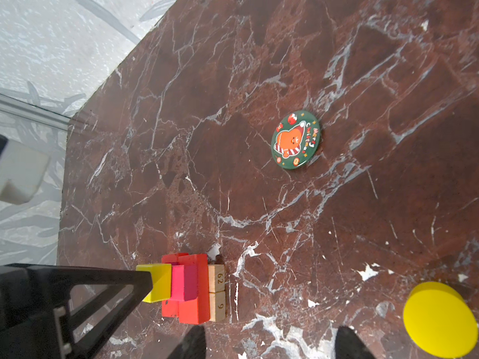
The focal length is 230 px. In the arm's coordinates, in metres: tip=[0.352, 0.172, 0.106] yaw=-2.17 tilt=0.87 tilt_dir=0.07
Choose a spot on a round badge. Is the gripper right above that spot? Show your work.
Round badge: pixel (297, 135)
Spot straight below the gripper: (341, 297)
Gap right in the image ≈ -0.027 m
Gap up in the image ≈ 0.123 m
Image right, in the arm's axes = (cos(yaw), sin(yaw)) = (cos(-2.17), sin(-2.17)) = (-0.564, -0.826)
Image up, in the arm's axes = (-sin(yaw), cos(yaw)) = (0.826, -0.564)
Move = gap right × image right + gap up × image up = -0.027 × (-0.564, -0.826) + 0.123 × (0.826, -0.564) = (0.117, -0.047) m
Target = tip + move = (0.352, 0.172) + (0.117, -0.047) = (0.469, 0.125) m
Length of the move = √(0.117² + (-0.047)²) = 0.126 m
Lined up (within 0.02 m)? 0.126 ≥ 0.02, so no
